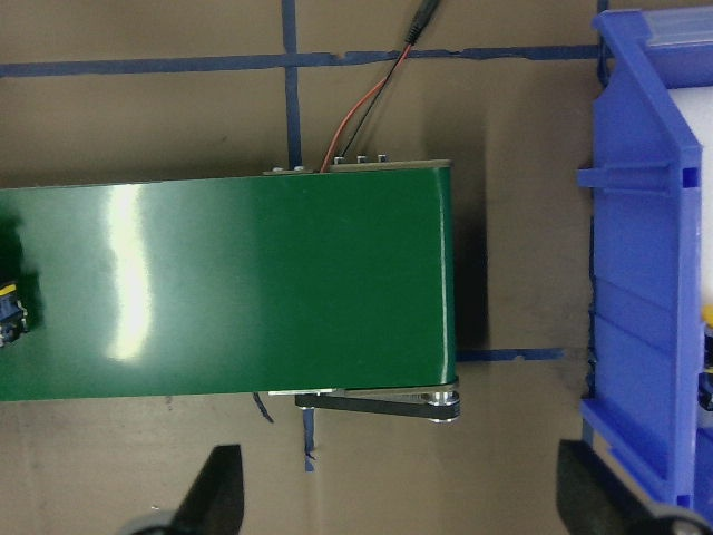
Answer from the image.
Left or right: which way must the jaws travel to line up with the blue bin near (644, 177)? right
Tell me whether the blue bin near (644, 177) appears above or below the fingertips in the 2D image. above
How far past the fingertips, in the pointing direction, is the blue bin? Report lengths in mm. 162
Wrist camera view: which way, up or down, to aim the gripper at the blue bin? up
